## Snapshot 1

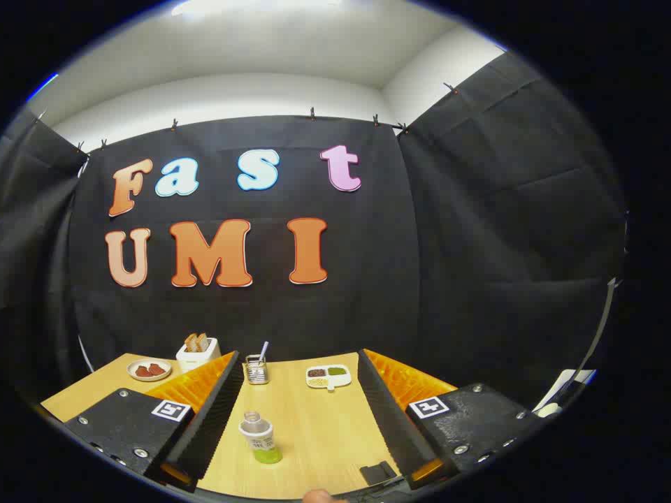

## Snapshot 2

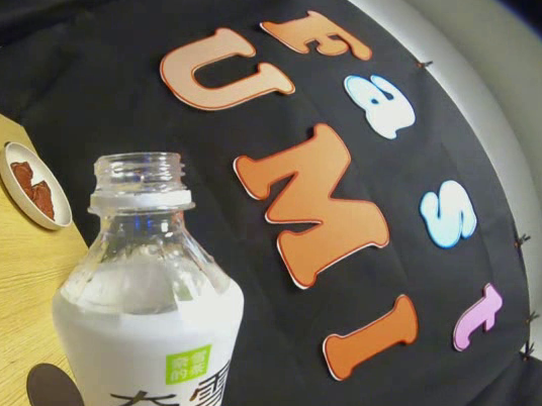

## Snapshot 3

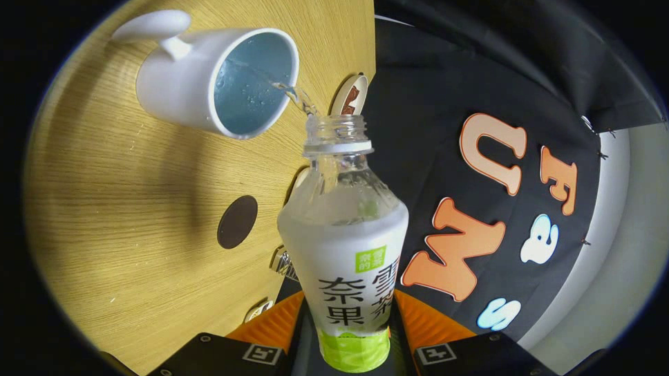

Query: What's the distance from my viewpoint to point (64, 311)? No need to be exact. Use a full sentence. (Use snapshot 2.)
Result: The estimated depth of point (64, 311) from the camera is 7 cm.
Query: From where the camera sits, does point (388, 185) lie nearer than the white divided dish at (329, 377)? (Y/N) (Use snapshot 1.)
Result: N
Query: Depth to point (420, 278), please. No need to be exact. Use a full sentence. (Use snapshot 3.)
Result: The estimated depth of point (420, 278) from the camera is 66 cm.
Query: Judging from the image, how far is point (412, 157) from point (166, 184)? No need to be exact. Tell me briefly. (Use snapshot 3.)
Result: Point (412, 157) and point (166, 184) are 69 cm apart.
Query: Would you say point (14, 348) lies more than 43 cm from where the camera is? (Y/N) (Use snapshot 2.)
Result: N
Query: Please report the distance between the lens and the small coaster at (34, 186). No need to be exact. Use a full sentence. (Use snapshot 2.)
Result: As far as I can tell, the small coaster at (34, 186) is 53 cm from the camera.
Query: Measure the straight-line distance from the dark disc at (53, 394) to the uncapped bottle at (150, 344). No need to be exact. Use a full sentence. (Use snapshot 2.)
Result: The dark disc at (53, 394) and the uncapped bottle at (150, 344) are 34 cm apart.
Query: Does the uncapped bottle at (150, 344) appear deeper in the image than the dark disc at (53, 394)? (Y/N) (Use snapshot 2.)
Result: N
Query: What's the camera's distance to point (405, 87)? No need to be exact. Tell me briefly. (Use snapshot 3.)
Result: The scene depth at point (405, 87) is 76 cm.
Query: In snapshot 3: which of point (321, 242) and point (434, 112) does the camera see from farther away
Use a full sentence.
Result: Measured from the camera, the farther of point (321, 242) and point (434, 112) is point (434, 112).
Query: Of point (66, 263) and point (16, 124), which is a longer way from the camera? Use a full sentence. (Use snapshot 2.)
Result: Checking point (66, 263) against point (16, 124), the farther from the camera turns out to be point (16, 124).
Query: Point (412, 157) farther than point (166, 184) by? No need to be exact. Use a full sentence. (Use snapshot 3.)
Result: The offset in depth of point (412, 157) relative to point (166, 184) is 51 cm.
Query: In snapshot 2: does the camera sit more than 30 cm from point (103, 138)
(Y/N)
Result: Y
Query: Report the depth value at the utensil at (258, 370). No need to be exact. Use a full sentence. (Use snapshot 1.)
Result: The utensil at (258, 370) appears at a camera distance of 65 cm.
